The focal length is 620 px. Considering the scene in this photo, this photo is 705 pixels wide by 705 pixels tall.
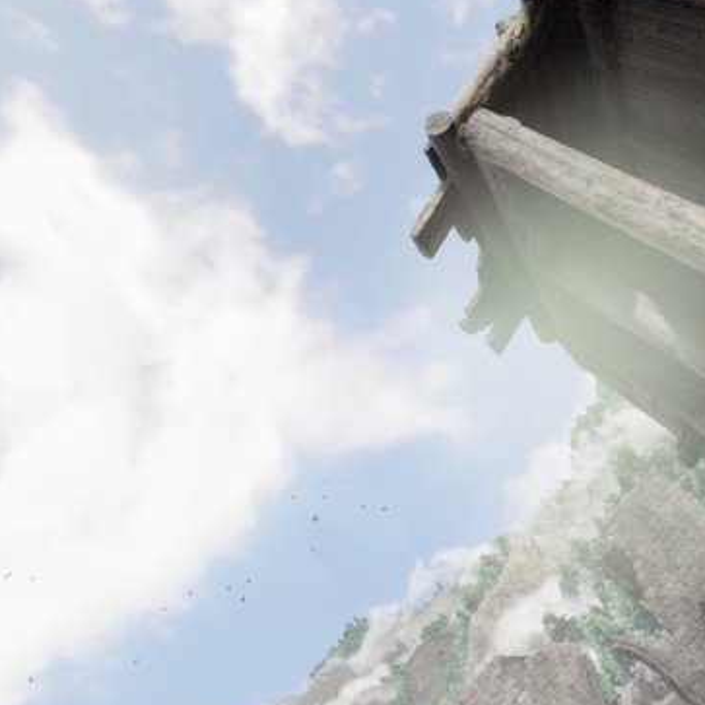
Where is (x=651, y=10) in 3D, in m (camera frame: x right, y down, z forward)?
(3.06, -3.45, 6.30)

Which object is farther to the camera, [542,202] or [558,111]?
[558,111]

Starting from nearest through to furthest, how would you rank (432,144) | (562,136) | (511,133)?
(511,133) → (432,144) → (562,136)

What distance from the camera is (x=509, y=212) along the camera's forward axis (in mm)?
7025

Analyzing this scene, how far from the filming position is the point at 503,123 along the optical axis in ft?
20.2

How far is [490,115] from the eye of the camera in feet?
20.7

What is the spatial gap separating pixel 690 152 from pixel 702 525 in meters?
28.7

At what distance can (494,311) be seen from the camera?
29.3ft

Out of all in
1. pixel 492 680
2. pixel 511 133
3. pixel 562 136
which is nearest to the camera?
pixel 511 133

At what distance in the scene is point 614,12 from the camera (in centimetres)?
671

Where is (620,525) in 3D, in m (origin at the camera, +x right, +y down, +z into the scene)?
(14.41, 9.22, 31.93)

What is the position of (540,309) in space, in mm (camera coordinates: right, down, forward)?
(2989, -656, 9590)

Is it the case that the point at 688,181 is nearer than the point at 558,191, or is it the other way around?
the point at 558,191

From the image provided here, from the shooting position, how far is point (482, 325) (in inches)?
347

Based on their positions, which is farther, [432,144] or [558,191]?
[432,144]

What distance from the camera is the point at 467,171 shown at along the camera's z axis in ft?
22.4

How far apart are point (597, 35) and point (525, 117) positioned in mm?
1117

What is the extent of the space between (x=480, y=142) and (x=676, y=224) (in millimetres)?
2271

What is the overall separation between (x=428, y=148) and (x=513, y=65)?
123cm

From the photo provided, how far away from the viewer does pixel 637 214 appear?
5.02 metres

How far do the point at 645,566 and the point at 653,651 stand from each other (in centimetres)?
402

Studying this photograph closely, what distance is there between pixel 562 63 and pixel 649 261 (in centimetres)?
380

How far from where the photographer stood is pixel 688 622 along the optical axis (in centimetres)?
2863
